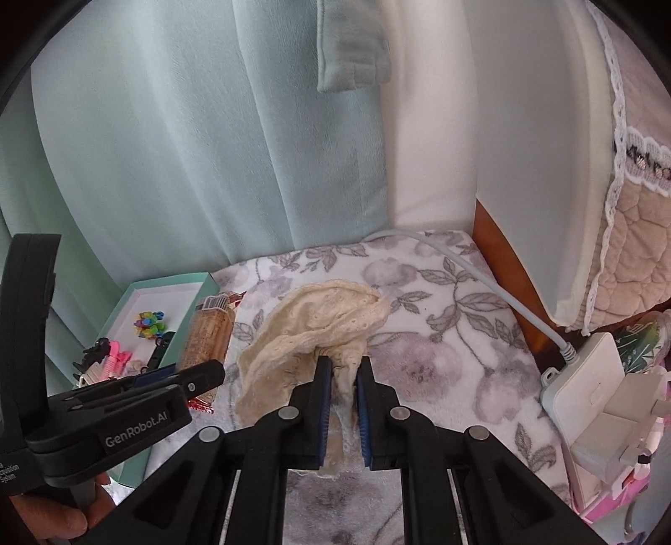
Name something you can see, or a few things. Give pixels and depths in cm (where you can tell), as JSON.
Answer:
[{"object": "packet", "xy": [208, 336], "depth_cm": 16.8}, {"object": "bunched cream lace cloth", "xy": [319, 319]}, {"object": "white charger", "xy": [587, 398]}]

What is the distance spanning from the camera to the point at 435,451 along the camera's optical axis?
0.057m

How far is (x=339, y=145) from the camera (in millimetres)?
232

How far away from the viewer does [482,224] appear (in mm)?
270

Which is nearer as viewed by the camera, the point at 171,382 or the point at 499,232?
the point at 171,382

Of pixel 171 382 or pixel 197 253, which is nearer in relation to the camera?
pixel 171 382

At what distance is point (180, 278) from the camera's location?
33.7 cm

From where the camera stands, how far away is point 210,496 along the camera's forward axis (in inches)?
1.72

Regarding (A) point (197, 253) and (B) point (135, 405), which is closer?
(B) point (135, 405)

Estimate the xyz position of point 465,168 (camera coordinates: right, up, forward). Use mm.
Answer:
(156, 158, 266)

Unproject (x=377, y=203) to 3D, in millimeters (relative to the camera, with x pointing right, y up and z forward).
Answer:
(46, 112, 299)

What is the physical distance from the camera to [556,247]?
0.447 feet

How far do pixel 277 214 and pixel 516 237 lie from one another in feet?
0.877

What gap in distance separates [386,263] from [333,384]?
212 mm

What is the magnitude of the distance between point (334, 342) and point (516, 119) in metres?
0.221

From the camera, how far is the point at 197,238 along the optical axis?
31.8 cm

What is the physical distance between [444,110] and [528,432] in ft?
1.061

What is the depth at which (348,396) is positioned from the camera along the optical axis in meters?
0.100
